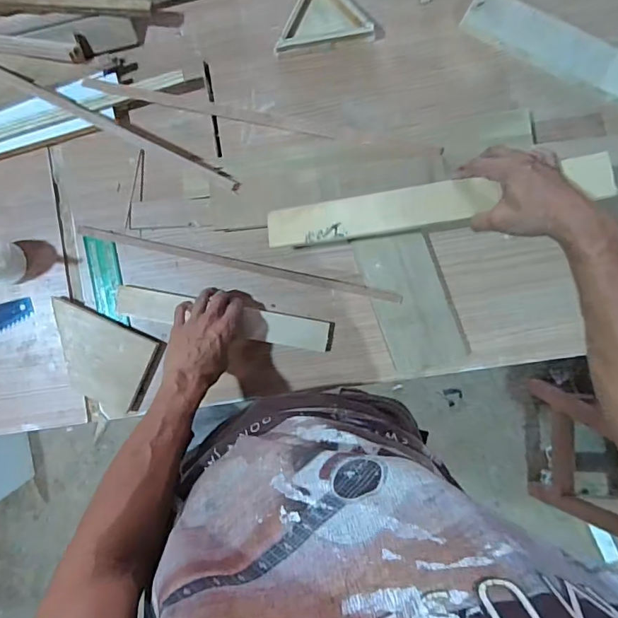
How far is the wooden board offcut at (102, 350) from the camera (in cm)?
67.0
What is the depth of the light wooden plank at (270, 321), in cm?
65.6
